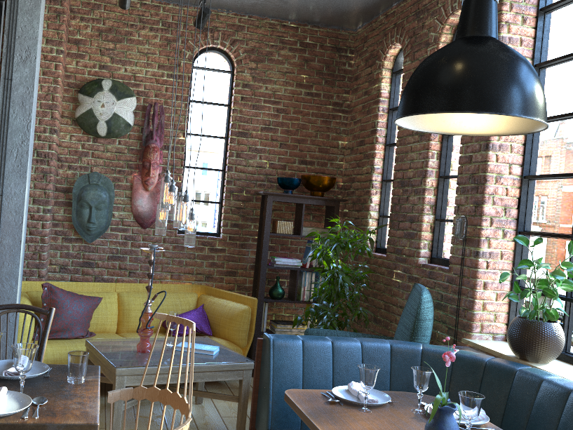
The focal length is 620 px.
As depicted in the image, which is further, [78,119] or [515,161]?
[78,119]

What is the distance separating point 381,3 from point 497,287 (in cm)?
267

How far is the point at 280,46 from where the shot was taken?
5.89 metres

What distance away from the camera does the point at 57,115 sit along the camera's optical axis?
16.3 feet

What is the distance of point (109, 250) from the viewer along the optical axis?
18.0 feet

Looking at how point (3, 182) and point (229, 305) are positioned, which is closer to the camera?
point (3, 182)

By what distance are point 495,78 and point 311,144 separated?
396 centimetres

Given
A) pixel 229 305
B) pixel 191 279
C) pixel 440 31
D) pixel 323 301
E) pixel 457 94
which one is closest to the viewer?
pixel 457 94

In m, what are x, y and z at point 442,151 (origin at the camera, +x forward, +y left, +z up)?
(4.58, -1.12, 0.46)

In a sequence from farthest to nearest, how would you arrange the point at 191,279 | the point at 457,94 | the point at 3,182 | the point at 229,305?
1. the point at 191,279
2. the point at 229,305
3. the point at 3,182
4. the point at 457,94

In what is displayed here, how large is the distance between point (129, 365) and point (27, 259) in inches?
73.0

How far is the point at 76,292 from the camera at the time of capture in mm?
5010

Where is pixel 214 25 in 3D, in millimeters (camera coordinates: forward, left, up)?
(5695, 674, 1751)

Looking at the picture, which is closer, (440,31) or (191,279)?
(440,31)

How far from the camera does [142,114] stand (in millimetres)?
5529

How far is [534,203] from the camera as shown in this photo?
3874 millimetres

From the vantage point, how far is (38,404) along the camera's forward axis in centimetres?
213

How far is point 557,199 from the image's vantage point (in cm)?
369

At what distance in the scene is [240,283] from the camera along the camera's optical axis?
19.1 feet

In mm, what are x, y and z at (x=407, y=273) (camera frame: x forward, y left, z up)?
(4693, -895, -435)

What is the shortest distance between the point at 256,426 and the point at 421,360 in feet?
3.48

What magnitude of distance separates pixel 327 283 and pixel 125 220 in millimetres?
1932

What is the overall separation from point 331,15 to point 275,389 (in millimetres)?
3710
